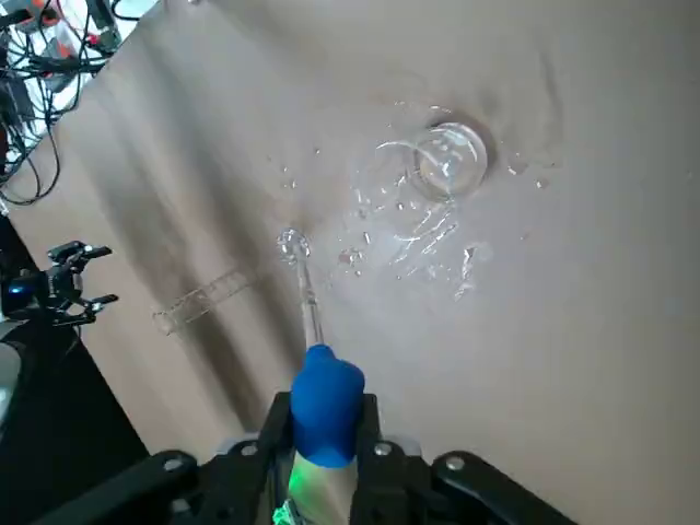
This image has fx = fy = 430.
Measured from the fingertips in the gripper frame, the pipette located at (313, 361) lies 0.5 centimeters left, 2.0 centimeters up and 0.2 centimeters back.
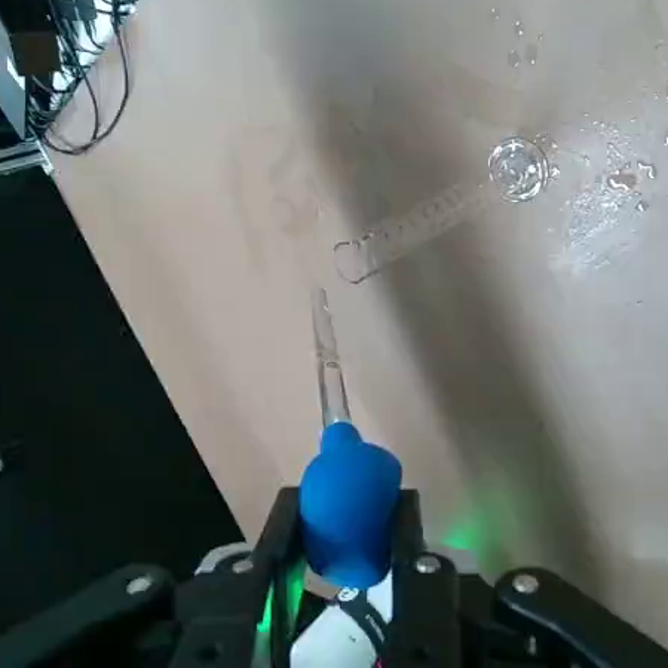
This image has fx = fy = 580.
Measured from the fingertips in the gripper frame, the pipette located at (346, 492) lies 0.0 centimeters left, 1.5 centimeters up and 1.8 centimeters back.
